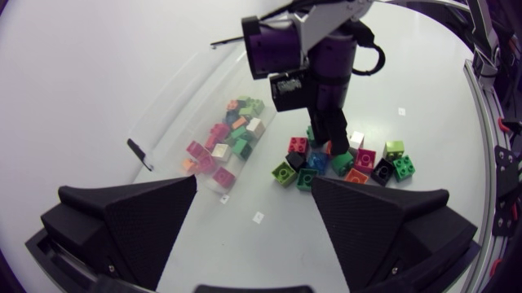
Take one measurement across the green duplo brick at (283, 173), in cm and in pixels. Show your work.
Physical size ≈ 3.6 cm
Edge pixels: (277, 167), (292, 182)
Size in pixels = √((292 - 277)² + (182 - 167)²) = 21 px
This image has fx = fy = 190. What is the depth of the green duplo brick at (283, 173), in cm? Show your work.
Distance from the camera = focal length × physical size / size in pixels = 190 × 3.6 / 21 = 32.6 cm
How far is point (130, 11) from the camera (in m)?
0.406
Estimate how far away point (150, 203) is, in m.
0.063
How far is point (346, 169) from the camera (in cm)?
26.0
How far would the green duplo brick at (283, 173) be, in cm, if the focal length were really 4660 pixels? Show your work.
Distance from the camera = focal length × physical size / size in pixels = 4660 × 3.6 / 21 = 798.9 cm
